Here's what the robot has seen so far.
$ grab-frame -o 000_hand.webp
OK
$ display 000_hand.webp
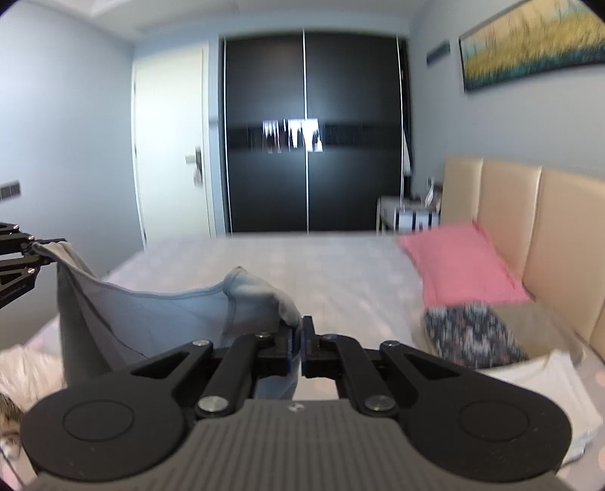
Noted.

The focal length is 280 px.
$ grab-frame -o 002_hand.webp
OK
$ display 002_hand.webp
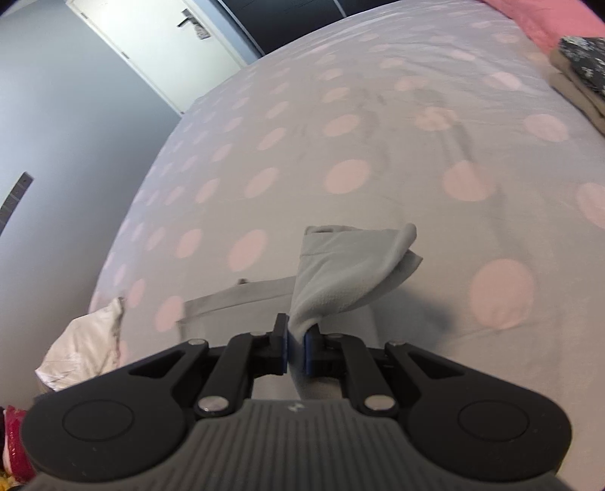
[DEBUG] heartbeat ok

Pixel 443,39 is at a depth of 0.50 meters.
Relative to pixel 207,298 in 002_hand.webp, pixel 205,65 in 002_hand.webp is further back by 1.53 meters.
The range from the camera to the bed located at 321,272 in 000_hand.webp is 1.29 meters.
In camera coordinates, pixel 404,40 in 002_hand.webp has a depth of 0.59 meters.
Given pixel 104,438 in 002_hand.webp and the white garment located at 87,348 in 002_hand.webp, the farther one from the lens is the white garment located at 87,348 in 002_hand.webp.
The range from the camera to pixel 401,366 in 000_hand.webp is 0.07 meters.
